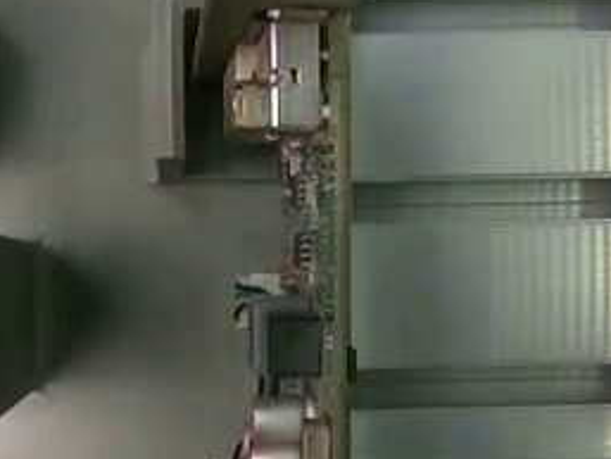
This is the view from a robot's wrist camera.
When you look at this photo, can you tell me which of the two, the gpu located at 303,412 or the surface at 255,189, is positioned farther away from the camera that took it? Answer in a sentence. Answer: Of the pair the gpu located at 303,412 and the surface at 255,189, the one farther out is the surface at 255,189.
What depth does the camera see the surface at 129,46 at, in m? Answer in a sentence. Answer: Along the camera's viewing axis, the surface at 129,46 is 0.193 meters out.
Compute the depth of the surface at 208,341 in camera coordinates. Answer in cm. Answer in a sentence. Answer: The surface at 208,341 appears at a camera distance of 19.2 centimeters.
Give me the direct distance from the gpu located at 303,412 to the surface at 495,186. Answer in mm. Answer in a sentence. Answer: distance from the gpu located at 303,412 to the surface at 495,186 is roughly 99 millimeters
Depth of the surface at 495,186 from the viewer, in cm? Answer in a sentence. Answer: The camera is separated from the surface at 495,186 by 20.5 centimeters.
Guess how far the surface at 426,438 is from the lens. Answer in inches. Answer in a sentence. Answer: In camera coordinates, the surface at 426,438 has a depth of 8.0 inches.
